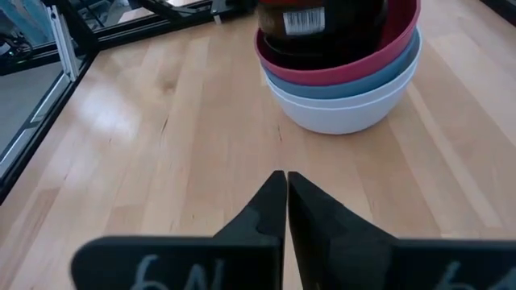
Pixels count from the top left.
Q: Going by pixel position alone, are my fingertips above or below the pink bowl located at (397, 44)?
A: Below
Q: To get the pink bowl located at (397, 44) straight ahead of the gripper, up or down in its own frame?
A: Up
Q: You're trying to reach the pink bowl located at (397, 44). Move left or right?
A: Right
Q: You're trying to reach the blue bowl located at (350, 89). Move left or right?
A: Right
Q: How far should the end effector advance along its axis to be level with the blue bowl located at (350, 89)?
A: 13.4 centimeters
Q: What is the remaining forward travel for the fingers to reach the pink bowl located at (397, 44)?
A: 12.6 centimeters
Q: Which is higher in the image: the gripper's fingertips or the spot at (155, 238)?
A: The gripper's fingertips
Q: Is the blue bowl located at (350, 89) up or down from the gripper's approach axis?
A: Up
